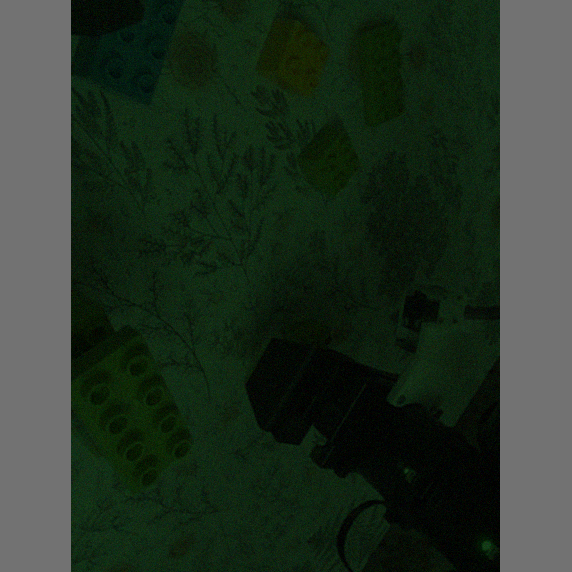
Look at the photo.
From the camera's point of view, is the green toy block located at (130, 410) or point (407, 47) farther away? Point (407, 47).
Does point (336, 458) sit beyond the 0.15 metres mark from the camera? Yes.
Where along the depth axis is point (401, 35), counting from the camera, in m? 0.391 metres.
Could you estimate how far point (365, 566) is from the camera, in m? 0.726 metres.
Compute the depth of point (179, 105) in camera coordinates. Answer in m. 0.312 metres.
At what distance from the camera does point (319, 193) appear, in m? 0.407 metres.
